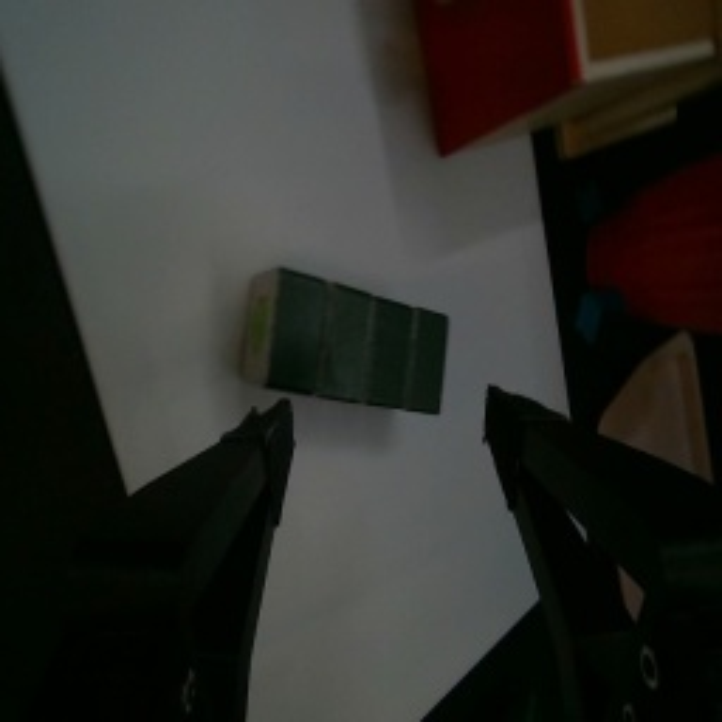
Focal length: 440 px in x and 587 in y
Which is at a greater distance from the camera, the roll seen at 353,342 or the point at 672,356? The point at 672,356
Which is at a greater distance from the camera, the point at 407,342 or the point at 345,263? The point at 345,263
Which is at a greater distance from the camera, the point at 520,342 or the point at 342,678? The point at 520,342
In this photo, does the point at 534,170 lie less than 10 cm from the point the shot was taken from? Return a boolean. False
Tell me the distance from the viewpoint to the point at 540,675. Approx. 30.5 cm
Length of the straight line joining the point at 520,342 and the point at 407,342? Approx. 11.8 cm
